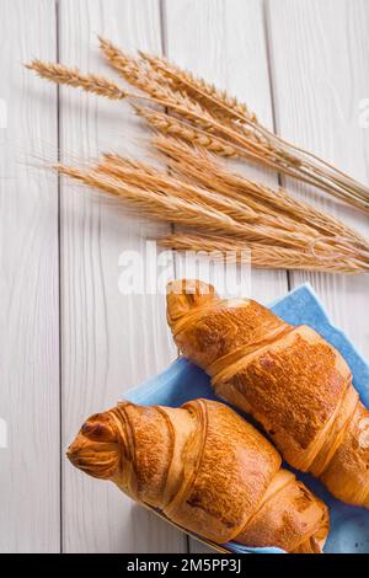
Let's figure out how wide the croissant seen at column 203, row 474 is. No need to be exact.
Approximately 7 cm.
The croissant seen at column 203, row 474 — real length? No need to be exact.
Approximately 15 cm.
